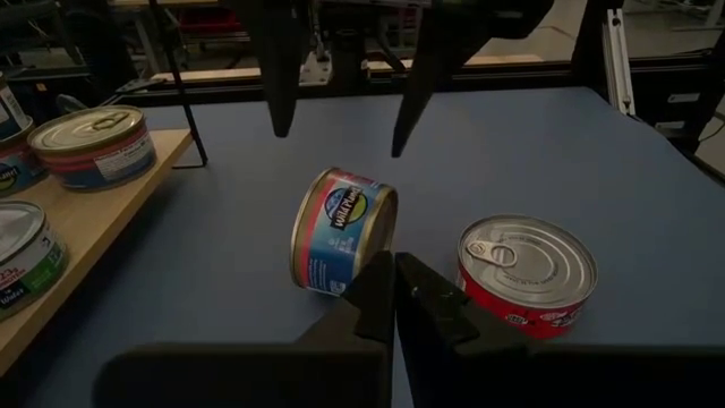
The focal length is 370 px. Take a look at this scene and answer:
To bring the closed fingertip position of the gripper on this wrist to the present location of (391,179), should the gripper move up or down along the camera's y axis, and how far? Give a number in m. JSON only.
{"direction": "up", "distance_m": 0.048}

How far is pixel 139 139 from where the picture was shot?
31.8 cm

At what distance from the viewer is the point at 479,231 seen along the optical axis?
265 mm

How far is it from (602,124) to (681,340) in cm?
31.6

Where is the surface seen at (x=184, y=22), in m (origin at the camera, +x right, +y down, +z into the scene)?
(-1.600, -1.639, 3.218)

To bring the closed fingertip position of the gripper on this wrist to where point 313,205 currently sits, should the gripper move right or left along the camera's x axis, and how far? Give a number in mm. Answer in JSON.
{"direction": "left", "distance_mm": 41}

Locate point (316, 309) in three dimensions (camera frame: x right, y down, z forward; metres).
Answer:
(-0.034, 0.071, 0.255)

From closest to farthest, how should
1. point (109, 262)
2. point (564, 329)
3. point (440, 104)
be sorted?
point (564, 329) → point (109, 262) → point (440, 104)

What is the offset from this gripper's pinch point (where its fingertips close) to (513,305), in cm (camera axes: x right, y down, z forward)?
(7.7, 3.9, 10.5)

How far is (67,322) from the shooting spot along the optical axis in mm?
255

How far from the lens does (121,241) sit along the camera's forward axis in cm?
32.2

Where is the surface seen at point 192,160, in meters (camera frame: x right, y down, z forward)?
(-0.204, -0.056, 0.432)

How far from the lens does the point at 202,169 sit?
416 mm

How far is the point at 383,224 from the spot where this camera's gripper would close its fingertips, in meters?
0.128

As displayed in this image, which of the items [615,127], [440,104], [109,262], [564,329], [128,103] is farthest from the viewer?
[128,103]

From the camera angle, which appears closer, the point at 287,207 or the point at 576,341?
the point at 576,341

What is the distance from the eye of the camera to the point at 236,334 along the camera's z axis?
242 mm

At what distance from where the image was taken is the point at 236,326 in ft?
0.808

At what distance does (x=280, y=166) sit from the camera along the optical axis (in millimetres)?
414

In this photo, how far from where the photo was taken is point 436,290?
3.11 inches

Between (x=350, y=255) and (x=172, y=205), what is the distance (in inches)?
9.38

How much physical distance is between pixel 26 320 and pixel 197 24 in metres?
3.708

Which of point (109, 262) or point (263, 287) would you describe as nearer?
point (263, 287)

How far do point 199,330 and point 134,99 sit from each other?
1.637 ft

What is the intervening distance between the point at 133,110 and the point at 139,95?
0.301 m

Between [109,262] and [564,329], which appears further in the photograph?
[109,262]

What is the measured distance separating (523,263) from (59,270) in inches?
11.71
